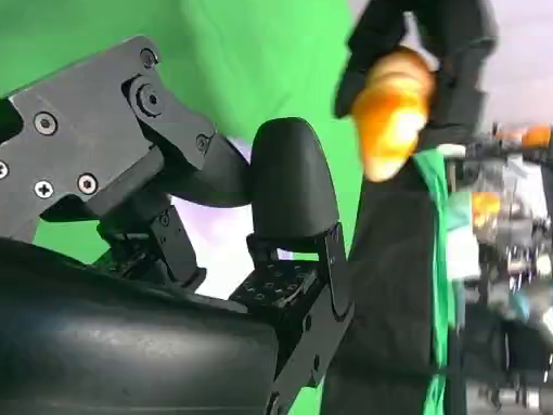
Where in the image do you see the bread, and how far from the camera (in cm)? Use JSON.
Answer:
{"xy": [389, 112], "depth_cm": 21.1}

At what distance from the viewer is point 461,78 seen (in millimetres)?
216

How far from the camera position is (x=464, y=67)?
0.706 ft

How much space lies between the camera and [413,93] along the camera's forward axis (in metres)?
0.214

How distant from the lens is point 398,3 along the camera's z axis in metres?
0.243

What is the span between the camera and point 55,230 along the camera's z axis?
21.5 cm

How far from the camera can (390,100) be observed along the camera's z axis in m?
0.212

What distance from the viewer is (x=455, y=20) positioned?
0.212m

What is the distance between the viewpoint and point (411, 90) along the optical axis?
21.4 cm
